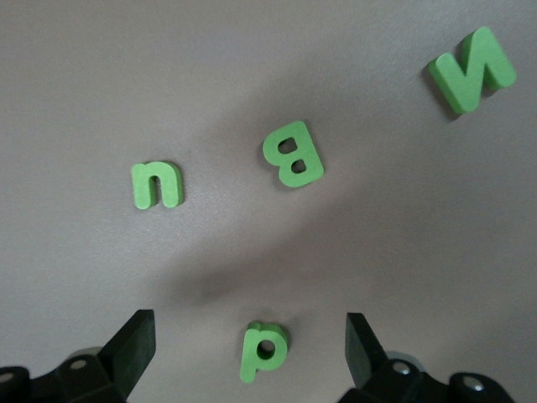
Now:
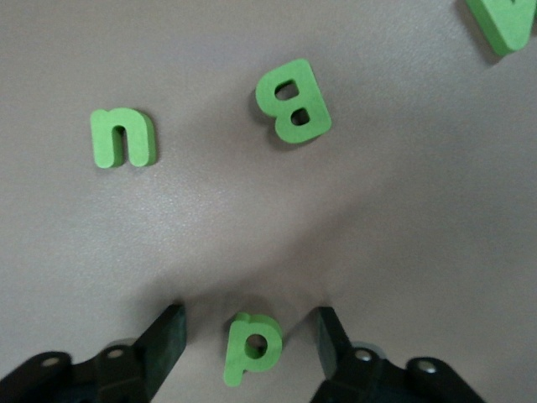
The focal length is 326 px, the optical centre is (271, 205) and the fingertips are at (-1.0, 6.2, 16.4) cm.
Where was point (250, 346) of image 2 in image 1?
[261, 350]
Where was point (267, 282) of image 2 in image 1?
[274, 297]
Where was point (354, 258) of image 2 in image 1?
[345, 277]
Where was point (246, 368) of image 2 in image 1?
[258, 367]
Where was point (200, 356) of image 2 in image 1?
[219, 358]
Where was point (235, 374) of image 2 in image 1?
[249, 373]
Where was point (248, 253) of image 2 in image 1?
[258, 273]
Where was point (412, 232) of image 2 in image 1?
[391, 255]
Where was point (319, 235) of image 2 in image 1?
[316, 259]
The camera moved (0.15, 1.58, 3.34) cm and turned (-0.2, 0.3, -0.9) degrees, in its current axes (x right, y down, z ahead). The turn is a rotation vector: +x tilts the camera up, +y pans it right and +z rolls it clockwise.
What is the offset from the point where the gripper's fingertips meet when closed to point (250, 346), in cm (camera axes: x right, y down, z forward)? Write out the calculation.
Match in image 1: (261, 350)
Lens distortion: small
With the camera's turn undone = (261, 350) rotated by (0.2, -0.3, 0.9) degrees = (257, 348)
Parallax in x = 257 - 250 = 7 px, too small to triangulate
Depth by eye ≈ 15.1 cm
Right of the camera = (x - centre x) * depth / focal length = (250 - 271) * 15.1 / 326 = -1.0 cm
Down from the camera = (y - centre y) * depth / focal length = (346 - 205) * 15.1 / 326 = 6.5 cm
From the fingertips = (right, down, depth) - fingertips = (-1.0, 6.5, 15.1) - (-1.0, 6.2, 16.4) = (0.0, 0.3, -1.3) cm
Would closing now pinch that exact spot? yes
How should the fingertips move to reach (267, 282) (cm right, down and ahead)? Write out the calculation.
Match in image 1: (274, 297)
Lens distortion: small
With the camera's turn undone = (274, 297) rotated by (0.2, -0.3, 0.9) degrees = (271, 296)
Parallax in y = 296 - 282 = 14 px
Pixels from centre = 296 - 205 = 91 px
Depth = (focal length * move down - pixels from centre * move ahead) / parallax = (326 * 1.58 - 91 * 3.34) / 14 = (515.08 - 303.94) / 14 = 211.14 / 14 = 15.1 cm
Right of the camera = (x - centre x) * depth / focal length = (267 - 271) * 15.1 / 326 = -0.2 cm
Down from the camera = (y - centre y) * depth / focal length = (282 - 205) * 15.1 / 326 = 3.6 cm
From the fingertips = (right, down, depth) - fingertips = (-0.2, 3.6, 15.1) - (-1.0, 6.2, 16.4) = (0.8, -2.6, -1.3) cm
Would closing now pinch that exact spot? no
